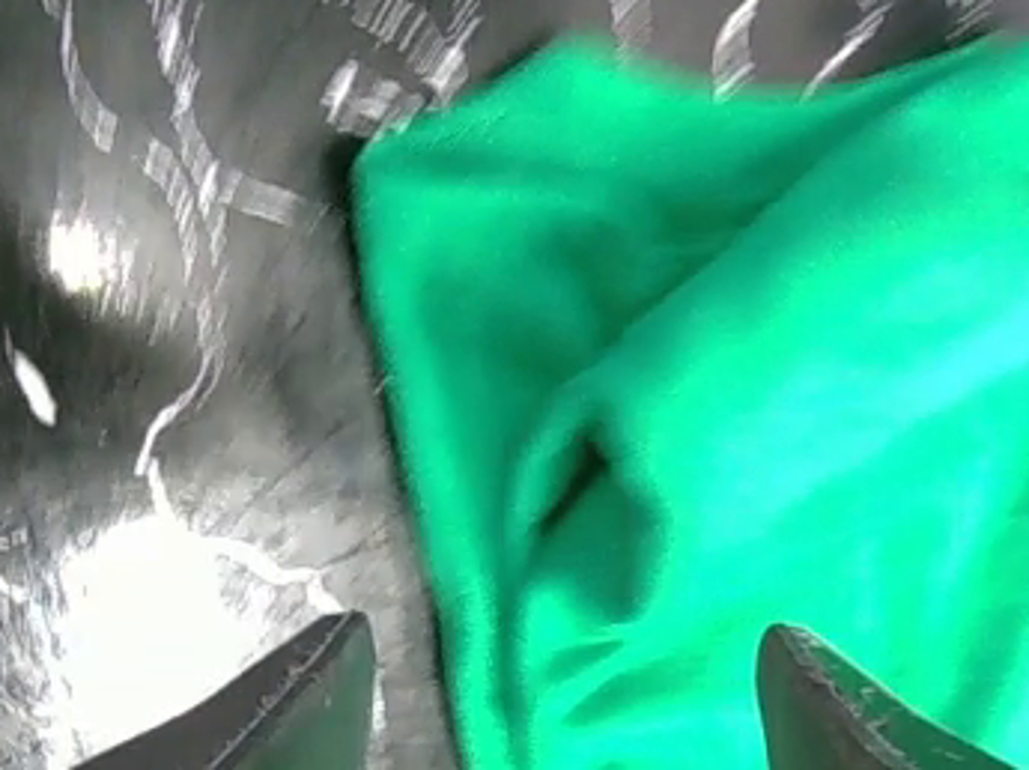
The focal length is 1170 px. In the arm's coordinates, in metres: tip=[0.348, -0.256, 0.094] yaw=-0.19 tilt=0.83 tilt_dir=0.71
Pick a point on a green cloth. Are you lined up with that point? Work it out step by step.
Green cloth: at (744, 362)
Going straight down, the gripper lands at: (317, 508)
Gap right in the image ≈ 0.062 m
Gap up in the image ≈ 0.028 m
Image right, in the arm's axes = (cos(yaw), sin(yaw)) = (cos(-0.19), sin(-0.19)) = (0.982, -0.189)
Image up, in the arm's axes = (-sin(yaw), cos(yaw)) = (0.189, 0.982)
Move = gap right × image right + gap up × image up = 0.062 × (0.982, -0.189) + 0.028 × (0.189, 0.982) = (0.066, 0.016) m
New position = tip + move = (0.348, -0.256) + (0.066, 0.016) = (0.414, -0.240) m
Length of the move = √(0.066² + 0.016²) = 0.068 m
Lined up (within 0.02 m)? 0.068 ≥ 0.02, so no
